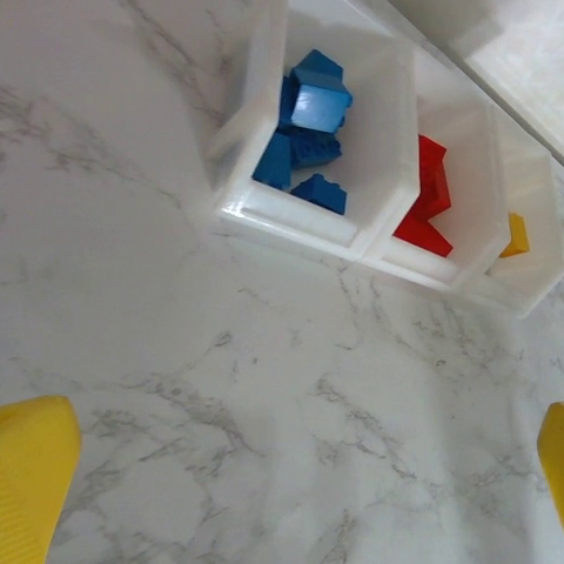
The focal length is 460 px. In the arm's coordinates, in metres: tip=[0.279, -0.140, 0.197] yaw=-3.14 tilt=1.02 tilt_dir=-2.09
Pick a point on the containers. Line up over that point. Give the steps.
Containers: pixel (282, 226)
Spot straight below the gripper: (78, 422)
Offset right in the image ≈ 0.100 m
Offset up in the image ≈ 0.128 m
Image right, in the arm's axes = (cos(yaw), sin(yaw)) = (cos(-3.14), sin(-3.14)) = (-1.000, -0.002)
Image up, in the arm's axes = (-sin(yaw), cos(yaw)) = (0.002, -1.000)
Move = offset right × image right + offset up × image up = 0.100 × (-1.000, -0.002) + 0.128 × (0.002, -1.000) = (-0.100, -0.128) m
Target = tip + move = (0.279, -0.140) + (-0.100, -0.128) = (0.179, -0.268) m
Length of the move = √((-0.100)² + (-0.128)²) = 0.162 m
Lined up to begin with (within 0.02 m)? 0.162 ≥ 0.02, so no
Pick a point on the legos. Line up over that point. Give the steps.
Legos: pixel (317, 100)
Spot straight below the gripper: (78, 422)
Offset right in the image ≈ 0.111 m
Offset up in the image ≈ 0.221 m
Image right, in the arm's axes = (cos(yaw), sin(yaw)) = (cos(-3.14), sin(-3.14)) = (-1.000, -0.002)
Image up, in the arm's axes = (-sin(yaw), cos(yaw)) = (0.002, -1.000)
Move = offset right × image right + offset up × image up = 0.111 × (-1.000, -0.002) + 0.221 × (0.002, -1.000) = (-0.111, -0.221) m
Target = tip + move = (0.279, -0.140) + (-0.111, -0.221) = (0.168, -0.361) m
Length of the move = √((-0.111)² + (-0.221)²) = 0.247 m
Lined up to begin with (within 0.02 m)? 0.247 ≥ 0.02, so no
